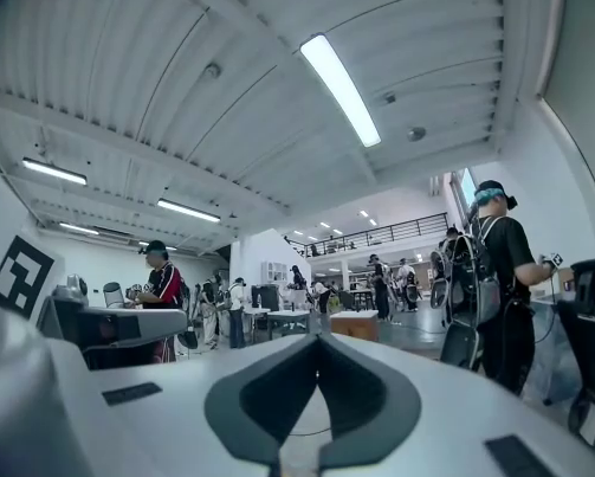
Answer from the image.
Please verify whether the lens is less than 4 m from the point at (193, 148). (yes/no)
yes
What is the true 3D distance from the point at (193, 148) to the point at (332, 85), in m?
1.76 m
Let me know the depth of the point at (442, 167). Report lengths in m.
1.94 m
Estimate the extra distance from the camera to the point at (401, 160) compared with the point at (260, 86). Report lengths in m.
0.88 m
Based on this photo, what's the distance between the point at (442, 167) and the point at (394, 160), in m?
0.71 m
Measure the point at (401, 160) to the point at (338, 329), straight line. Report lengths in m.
2.56 m
